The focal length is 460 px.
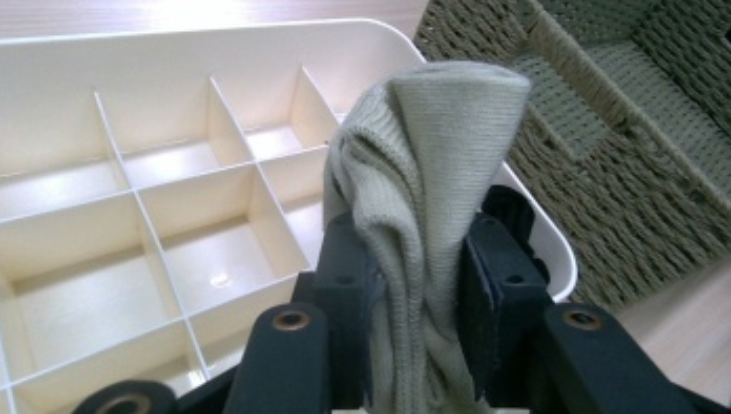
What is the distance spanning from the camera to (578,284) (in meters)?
0.303

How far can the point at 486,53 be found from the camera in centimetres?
32.0

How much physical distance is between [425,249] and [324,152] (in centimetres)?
17.0

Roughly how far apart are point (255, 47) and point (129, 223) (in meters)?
0.115

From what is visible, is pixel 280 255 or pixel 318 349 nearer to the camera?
pixel 318 349

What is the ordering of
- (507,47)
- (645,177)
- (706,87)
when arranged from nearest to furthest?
(645,177) → (507,47) → (706,87)

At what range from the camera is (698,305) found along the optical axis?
1.155 ft

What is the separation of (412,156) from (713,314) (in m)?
0.383

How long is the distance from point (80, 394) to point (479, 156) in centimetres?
18.8

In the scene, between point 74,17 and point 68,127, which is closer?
point 68,127

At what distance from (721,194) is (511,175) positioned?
101mm

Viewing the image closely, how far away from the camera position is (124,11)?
329 millimetres

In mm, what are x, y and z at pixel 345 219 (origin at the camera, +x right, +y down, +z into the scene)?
(-4, 3, 99)

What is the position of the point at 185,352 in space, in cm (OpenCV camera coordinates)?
(-7.9, 6.4, 20.0)

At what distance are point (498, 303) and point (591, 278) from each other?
25.7cm

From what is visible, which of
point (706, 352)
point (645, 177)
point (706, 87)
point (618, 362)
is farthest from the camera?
point (706, 87)

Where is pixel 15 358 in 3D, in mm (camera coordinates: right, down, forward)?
(-127, 55, 164)

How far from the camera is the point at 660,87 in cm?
53.9

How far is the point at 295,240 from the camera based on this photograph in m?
0.210

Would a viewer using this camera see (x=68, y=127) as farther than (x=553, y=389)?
Yes

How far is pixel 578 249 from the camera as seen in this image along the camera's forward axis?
296mm

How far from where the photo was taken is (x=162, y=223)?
0.229m

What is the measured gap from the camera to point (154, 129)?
0.847ft
